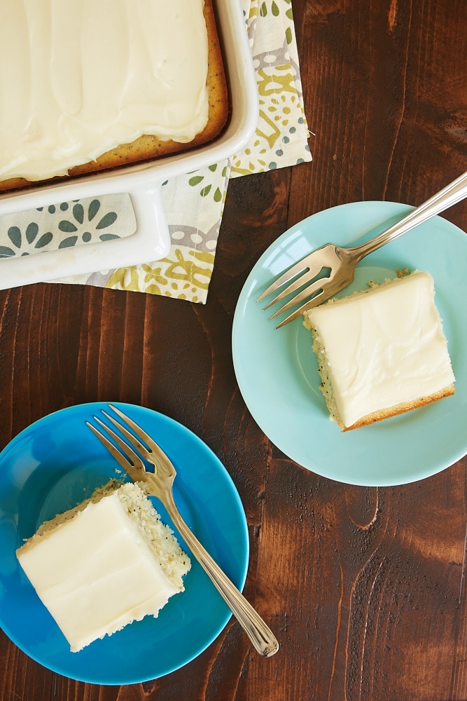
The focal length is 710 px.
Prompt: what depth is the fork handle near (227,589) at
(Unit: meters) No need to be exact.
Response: Depth: 0.40 meters.

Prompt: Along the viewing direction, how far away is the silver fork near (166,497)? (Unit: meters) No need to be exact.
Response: I'd say 0.41 meters.

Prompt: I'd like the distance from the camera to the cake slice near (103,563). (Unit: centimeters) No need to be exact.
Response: Depth: 40 centimeters.

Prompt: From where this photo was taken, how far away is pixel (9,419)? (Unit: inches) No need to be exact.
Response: That's 17 inches.

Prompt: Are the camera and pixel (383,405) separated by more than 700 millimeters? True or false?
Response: False

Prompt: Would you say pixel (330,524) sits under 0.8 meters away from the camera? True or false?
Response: True

